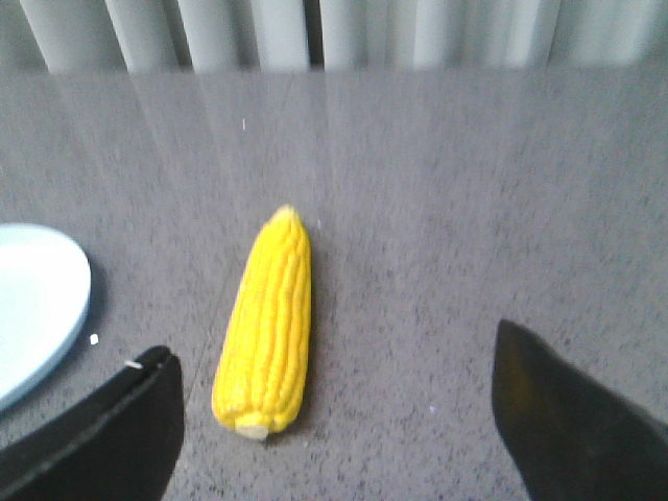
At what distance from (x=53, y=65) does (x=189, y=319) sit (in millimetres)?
510

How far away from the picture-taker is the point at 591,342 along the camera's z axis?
1.095 feet

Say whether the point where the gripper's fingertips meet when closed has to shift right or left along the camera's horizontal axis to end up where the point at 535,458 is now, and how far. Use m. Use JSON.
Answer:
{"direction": "right", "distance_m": 0.036}

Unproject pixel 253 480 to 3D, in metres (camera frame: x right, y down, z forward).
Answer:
(-0.042, 0.133, 0.283)

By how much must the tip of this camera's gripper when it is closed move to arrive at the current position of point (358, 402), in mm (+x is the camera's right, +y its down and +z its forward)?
(14, 68, 196)

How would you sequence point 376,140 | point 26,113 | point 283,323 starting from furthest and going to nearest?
point 26,113 → point 376,140 → point 283,323

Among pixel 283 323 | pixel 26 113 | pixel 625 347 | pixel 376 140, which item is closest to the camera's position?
pixel 283 323

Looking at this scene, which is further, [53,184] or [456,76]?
[456,76]

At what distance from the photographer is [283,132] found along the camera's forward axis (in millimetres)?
543

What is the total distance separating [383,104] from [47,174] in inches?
13.87

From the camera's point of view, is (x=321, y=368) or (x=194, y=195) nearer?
(x=321, y=368)

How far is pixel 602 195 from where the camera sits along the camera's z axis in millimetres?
437

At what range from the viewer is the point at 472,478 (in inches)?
10.94

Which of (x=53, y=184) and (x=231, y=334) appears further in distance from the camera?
(x=53, y=184)

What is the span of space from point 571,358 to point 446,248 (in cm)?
11.9

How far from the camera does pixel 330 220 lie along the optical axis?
0.434 metres

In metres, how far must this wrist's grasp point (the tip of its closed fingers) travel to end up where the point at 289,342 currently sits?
0.188

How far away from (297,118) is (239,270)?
0.228 m

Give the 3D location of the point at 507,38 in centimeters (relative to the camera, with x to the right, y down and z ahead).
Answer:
(21.1, -23.9, 61.7)

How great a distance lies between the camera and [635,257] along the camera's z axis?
1.262 feet

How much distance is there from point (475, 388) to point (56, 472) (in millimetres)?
283

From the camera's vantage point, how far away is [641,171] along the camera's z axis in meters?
0.457

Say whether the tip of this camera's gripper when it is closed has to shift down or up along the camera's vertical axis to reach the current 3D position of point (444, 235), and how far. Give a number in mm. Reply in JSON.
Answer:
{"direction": "up", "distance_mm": 34}

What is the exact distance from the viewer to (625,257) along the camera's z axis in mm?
385

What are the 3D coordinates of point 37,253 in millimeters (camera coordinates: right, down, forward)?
(-234, 12, 413)

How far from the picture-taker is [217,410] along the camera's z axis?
280 mm

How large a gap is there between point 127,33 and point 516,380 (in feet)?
2.256
